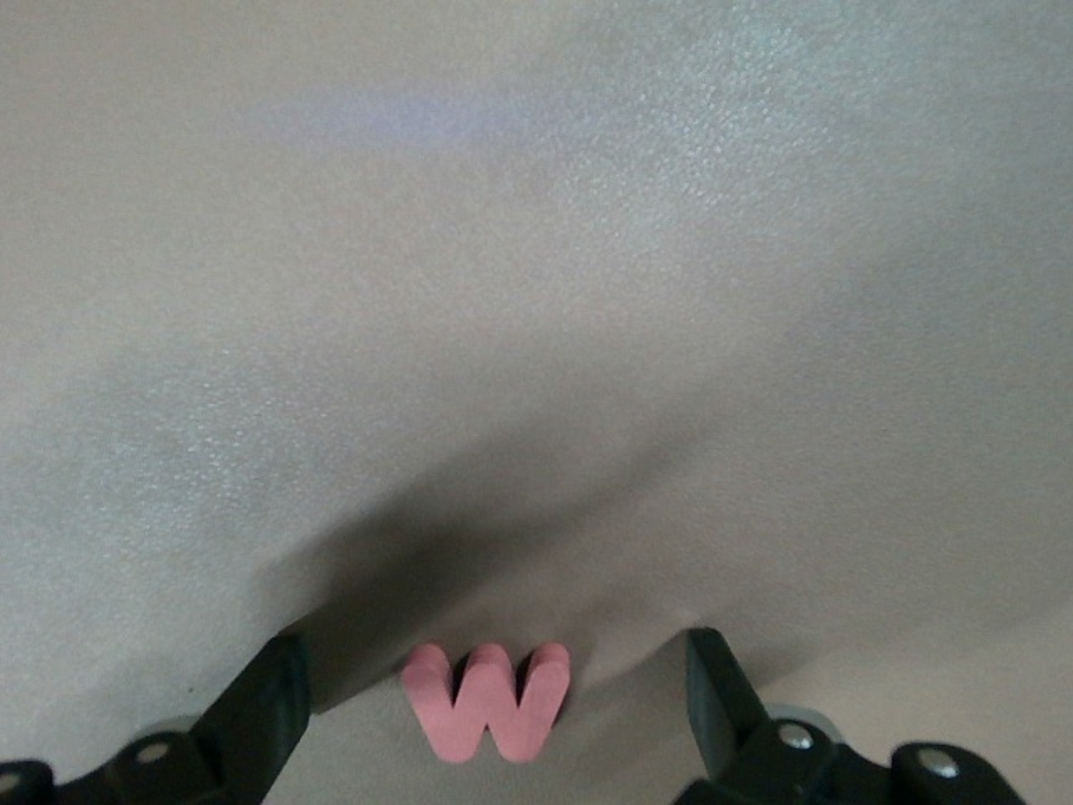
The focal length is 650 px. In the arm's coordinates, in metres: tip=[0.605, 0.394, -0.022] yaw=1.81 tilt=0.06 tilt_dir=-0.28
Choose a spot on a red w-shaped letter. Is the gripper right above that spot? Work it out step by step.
Red w-shaped letter: at (487, 703)
Spot straight below the gripper: (497, 641)
Error right in the picture ≈ 0.000 m
Error up in the picture ≈ 0.001 m
Picture right, in the arm's axes = (cos(yaw), sin(yaw)) = (cos(1.81), sin(1.81)) = (-0.237, 0.972)
Picture up, in the arm's axes = (-sin(yaw), cos(yaw)) = (-0.972, -0.237)
Move = error right × picture right + error up × picture up = 0.000 × (-0.237, 0.972) + 0.001 × (-0.972, -0.237) = (-0.001, 0.000) m
New position = tip + move = (0.605, 0.394) + (-0.001, 0.000) = (0.604, 0.394) m
Distance to move = √((-0.001)² + 0.000²) = 0.001 m
Lined up (within 0.02 m)? 0.001 < 0.02, so yes
